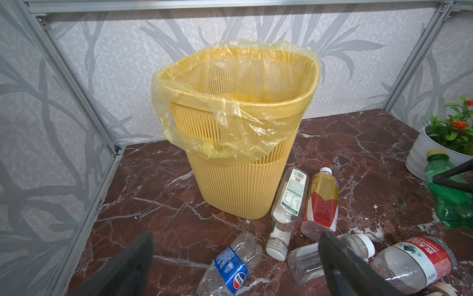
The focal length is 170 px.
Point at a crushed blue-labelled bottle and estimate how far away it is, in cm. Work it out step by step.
Pixel: (230, 268)
Opposite edges: (215, 258), (246, 279)
Apparent size = √((246 - 215)² + (279 - 258)²) = 37 px
True size ≈ 6.5 cm
Depth = focal length · true size / apparent size = 170 · 6.5 / 37 = 29.9 cm
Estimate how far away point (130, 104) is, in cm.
56.5
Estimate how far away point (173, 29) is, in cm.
46.6
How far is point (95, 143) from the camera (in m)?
0.563
